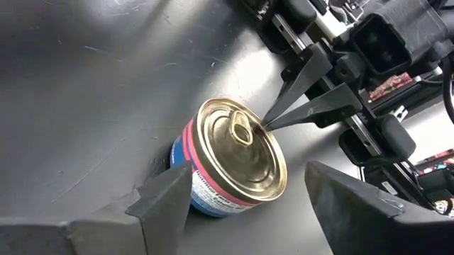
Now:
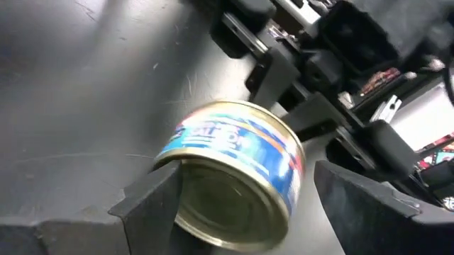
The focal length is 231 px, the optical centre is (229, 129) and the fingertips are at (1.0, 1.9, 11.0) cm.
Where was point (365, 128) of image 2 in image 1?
[376, 119]
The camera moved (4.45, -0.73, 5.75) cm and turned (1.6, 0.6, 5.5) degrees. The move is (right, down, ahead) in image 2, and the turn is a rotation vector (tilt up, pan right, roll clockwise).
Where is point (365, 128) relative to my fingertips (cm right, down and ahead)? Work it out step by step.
Same point in image 1: (376, 119)
Lens distortion: too large to triangulate
Estimated depth: about 16.1 cm
Right of the camera = (x - centre x) * depth / focal length = (365 - 229) * 16.1 / 231 = 9.5 cm
Down from the camera = (y - centre y) * depth / focal length = (128 - 129) * 16.1 / 231 = -0.1 cm
Offset = (right, down, depth) - fingertips = (9.5, -0.1, 16.1) - (1.0, 1.9, 11.0) = (8.5, -2.0, 5.1) cm
Would the fingertips close on that exact spot? no
